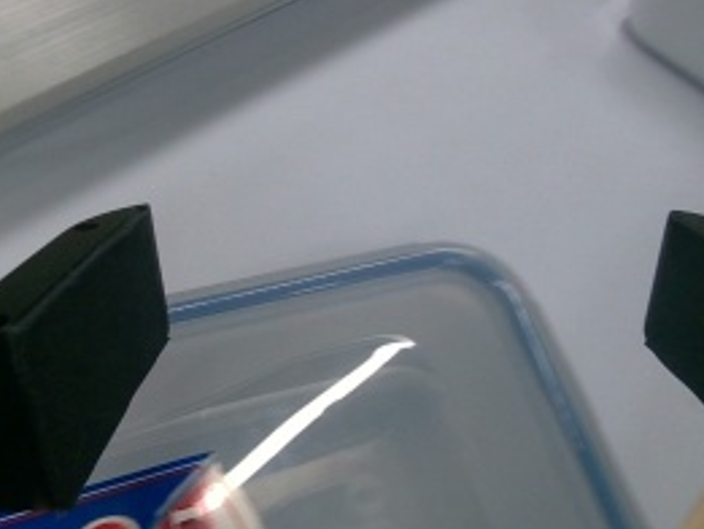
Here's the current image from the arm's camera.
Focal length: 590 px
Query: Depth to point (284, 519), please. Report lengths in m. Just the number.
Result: 0.171
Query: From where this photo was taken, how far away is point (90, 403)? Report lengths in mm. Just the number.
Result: 79
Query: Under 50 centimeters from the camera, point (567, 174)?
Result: Yes
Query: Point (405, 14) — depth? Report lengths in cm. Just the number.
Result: 29.8
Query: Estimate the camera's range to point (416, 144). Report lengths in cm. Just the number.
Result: 25.3
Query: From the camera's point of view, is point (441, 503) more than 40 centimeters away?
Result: No
